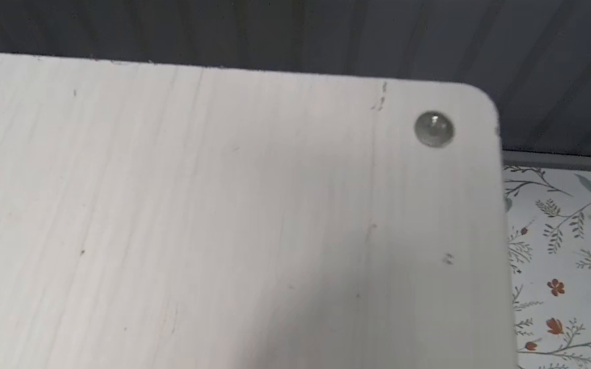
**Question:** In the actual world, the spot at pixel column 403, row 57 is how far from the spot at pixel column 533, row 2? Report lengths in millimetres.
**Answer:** 111

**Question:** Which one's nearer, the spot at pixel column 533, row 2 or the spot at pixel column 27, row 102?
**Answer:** spot at pixel column 27, row 102

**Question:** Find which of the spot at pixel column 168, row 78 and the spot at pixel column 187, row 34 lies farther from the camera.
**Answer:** spot at pixel column 187, row 34

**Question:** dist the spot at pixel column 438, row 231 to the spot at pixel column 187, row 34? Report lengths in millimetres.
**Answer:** 407

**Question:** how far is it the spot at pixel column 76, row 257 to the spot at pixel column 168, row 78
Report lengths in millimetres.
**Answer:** 71

